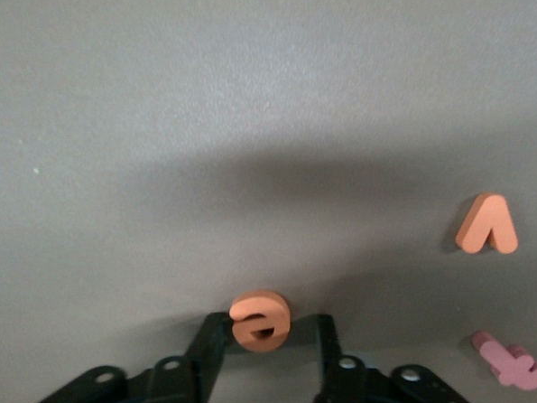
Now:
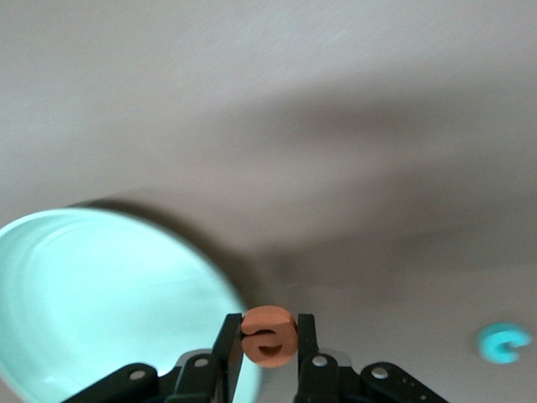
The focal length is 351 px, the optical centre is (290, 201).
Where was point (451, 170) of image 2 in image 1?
[186, 327]
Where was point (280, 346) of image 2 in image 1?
moved
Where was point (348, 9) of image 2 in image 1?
[39, 149]
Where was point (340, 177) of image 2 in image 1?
[58, 336]
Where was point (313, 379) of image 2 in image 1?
on the gripper
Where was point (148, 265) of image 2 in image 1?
out of view
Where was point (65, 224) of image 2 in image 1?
out of view
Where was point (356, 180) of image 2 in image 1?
[78, 339]
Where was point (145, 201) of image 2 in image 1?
out of view
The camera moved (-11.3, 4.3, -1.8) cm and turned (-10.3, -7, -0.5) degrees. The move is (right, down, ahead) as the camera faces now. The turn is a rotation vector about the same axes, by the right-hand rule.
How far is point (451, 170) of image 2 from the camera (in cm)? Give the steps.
In image 1: (186, 327)
Lens distortion: small
Without the rotation = (186, 327) rotated by (10.3, 7, 0.5) degrees = (234, 256)
Disparity in x = 234 - 451 = -217 px
Pixels from centre = 234 - 290 = -56 px
Depth = (focal length · move right - pixels from centre · move ahead) / disparity = (351 · (-11.3) - (-56) · (-1.8)) / (-217) = (-3966.3 - 100.8) / (-217) = -4067.1 / (-217) = 18.7 cm
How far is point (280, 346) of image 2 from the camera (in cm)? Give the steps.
In image 1: it moved, so can't triangulate
Depth ≈ 15.2 cm
